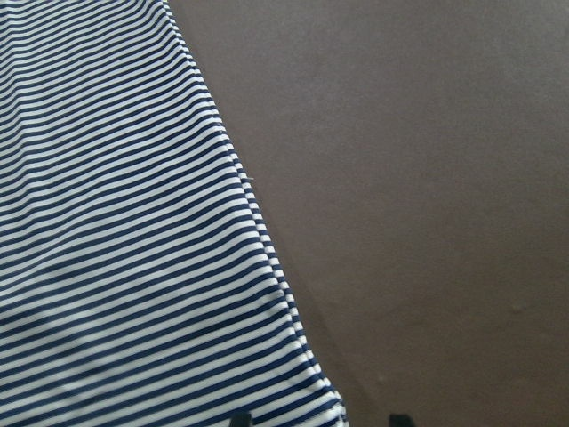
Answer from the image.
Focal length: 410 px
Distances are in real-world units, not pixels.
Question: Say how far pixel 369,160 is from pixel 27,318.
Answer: 19.0 centimeters

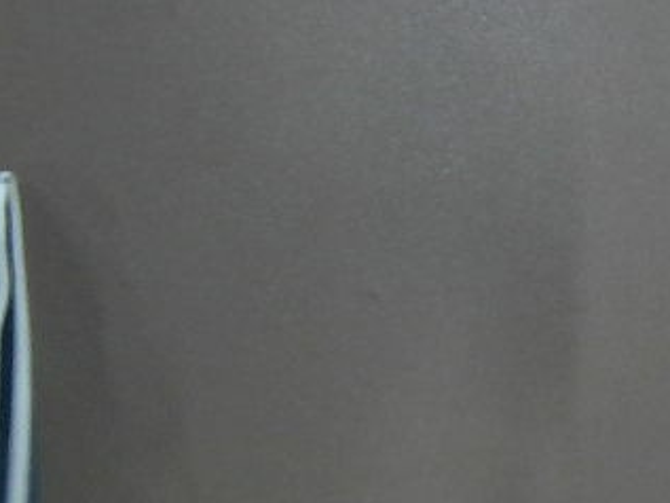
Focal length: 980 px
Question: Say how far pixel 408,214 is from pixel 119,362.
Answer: 6.9 centimeters

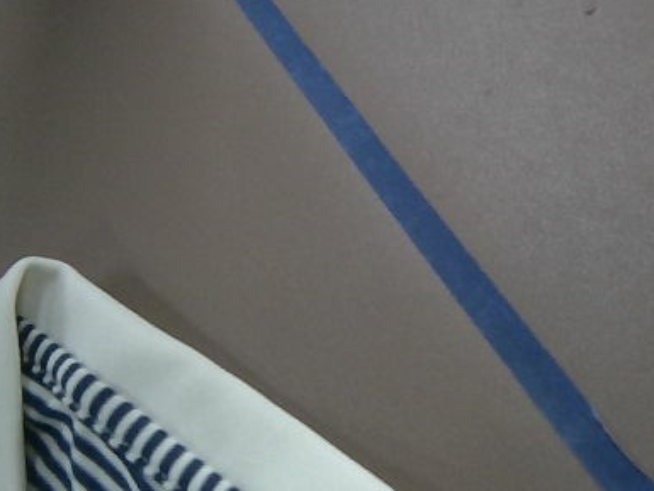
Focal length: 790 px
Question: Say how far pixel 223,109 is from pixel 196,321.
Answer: 7.1 centimeters

